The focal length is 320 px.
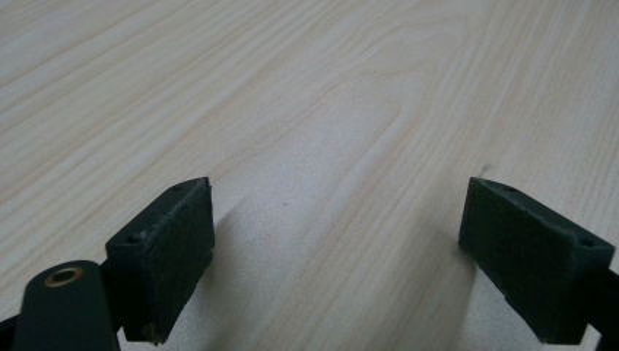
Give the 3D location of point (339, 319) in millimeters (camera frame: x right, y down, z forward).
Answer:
(9, 42, 92)

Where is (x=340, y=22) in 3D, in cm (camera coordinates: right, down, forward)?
(1.5, -7.5, 15.4)

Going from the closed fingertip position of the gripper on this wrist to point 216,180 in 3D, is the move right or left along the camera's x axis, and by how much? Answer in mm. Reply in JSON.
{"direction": "left", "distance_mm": 43}

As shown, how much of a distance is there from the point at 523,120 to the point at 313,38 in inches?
3.80

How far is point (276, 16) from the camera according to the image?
0.156 m

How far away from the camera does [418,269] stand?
0.099m

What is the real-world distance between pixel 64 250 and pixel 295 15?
138mm

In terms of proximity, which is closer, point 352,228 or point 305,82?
point 352,228

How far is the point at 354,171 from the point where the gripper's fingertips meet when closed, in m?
0.011

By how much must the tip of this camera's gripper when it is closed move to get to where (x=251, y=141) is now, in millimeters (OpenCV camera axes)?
(-32, -21, 8)

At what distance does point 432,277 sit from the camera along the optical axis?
98 mm

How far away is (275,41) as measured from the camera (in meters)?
0.148

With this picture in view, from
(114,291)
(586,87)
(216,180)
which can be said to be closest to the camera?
(114,291)

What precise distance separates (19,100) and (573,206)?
218 millimetres

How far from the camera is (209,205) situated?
0.284ft

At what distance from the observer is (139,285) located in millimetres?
60

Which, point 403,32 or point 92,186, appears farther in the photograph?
point 403,32

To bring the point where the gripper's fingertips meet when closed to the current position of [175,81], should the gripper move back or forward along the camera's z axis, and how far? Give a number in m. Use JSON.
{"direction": "forward", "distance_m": 0.023}

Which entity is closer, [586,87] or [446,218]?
[446,218]

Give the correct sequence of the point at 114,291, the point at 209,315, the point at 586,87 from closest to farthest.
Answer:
the point at 114,291, the point at 209,315, the point at 586,87

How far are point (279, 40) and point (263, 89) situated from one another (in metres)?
0.031

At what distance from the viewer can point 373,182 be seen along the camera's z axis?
113mm

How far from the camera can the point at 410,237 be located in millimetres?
104

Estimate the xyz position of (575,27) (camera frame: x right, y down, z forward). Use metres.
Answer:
(0.128, -0.072, 0.152)

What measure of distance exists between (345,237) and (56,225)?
0.319 ft

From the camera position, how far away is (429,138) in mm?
122

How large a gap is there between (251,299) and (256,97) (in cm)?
7.9
